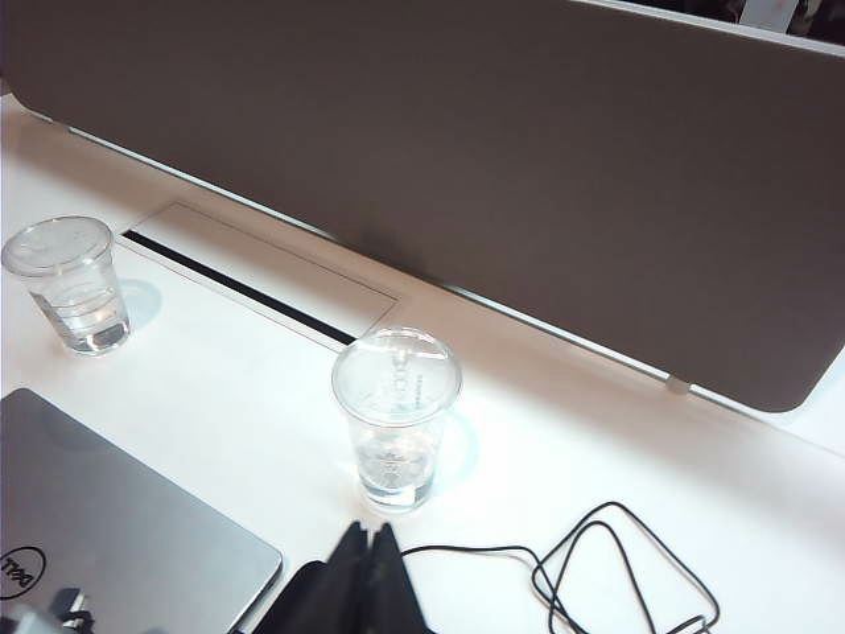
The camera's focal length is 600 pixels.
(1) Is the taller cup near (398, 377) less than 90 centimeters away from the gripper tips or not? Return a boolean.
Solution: True
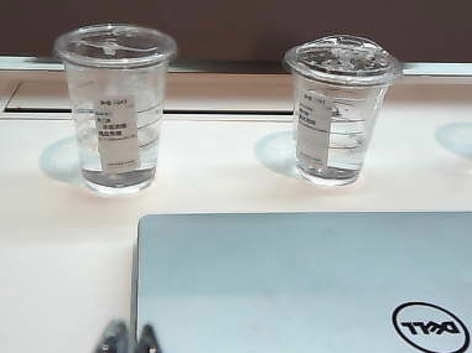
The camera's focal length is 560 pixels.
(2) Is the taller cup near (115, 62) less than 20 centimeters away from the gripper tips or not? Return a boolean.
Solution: False
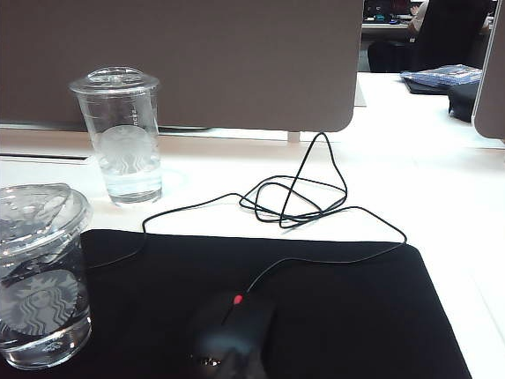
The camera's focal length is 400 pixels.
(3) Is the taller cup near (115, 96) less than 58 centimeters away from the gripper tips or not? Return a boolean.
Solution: True
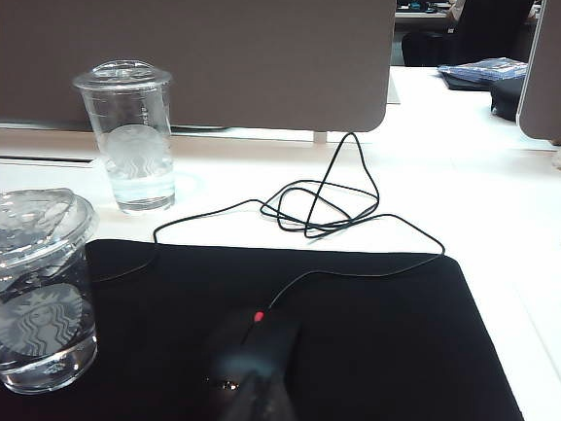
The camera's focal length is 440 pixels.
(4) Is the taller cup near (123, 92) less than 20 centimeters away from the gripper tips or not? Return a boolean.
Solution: False
